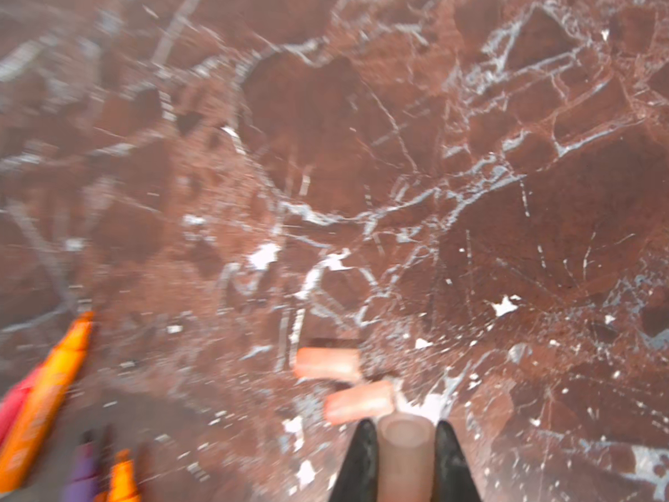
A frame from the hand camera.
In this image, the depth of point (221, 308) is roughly 0.272 m.
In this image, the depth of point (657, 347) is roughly 0.163 m.
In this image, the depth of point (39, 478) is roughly 0.308 m.
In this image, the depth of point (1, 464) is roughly 0.304 m.
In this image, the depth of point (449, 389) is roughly 0.201 m.
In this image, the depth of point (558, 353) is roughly 0.181 m.
